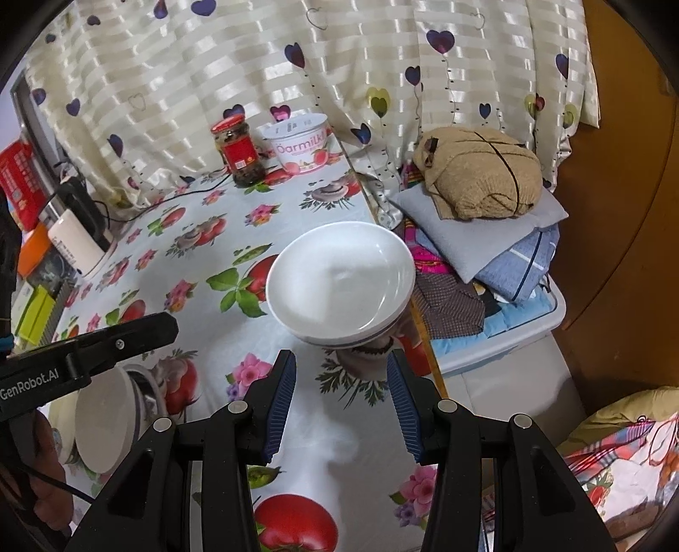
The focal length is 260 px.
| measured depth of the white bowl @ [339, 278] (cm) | 23 |
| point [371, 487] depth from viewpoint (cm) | 15 |
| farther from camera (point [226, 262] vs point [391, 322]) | point [226, 262] |
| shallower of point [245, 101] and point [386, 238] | point [386, 238] |
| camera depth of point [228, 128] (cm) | 34 |
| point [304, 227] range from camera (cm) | 33 |
